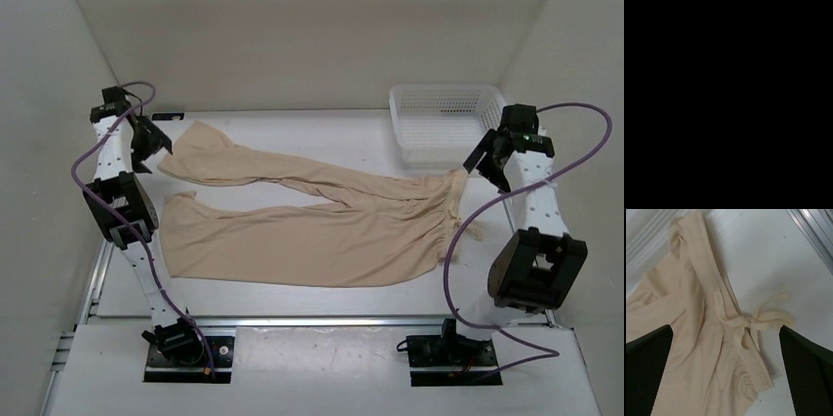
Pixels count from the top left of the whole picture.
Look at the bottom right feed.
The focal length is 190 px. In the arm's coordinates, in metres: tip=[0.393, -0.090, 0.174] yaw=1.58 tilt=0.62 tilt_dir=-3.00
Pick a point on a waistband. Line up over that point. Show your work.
Waistband: at (702, 257)
Where the gripper would land: (739, 291)
Gap right in the image ≈ -0.057 m
Gap up in the image ≈ 0.053 m
Image right, in the arm's axes = (cos(yaw), sin(yaw)) = (cos(1.58), sin(1.58)) = (-0.009, 1.000)
Image up, in the arm's axes = (-sin(yaw), cos(yaw)) = (-1.000, -0.009)
Move = gap right * image right + gap up * image up = -0.057 * (-0.009, 1.000) + 0.053 * (-1.000, -0.009) = (-0.052, -0.057) m
Goal = tip + move = (0.393, -0.090) + (-0.052, -0.057) = (0.341, -0.147) m
Distance to move = sqrt((-0.052)^2 + (-0.057)^2) = 0.077 m
Lined up to begin with (within 0.02 m)? 0.077 >= 0.02, so no
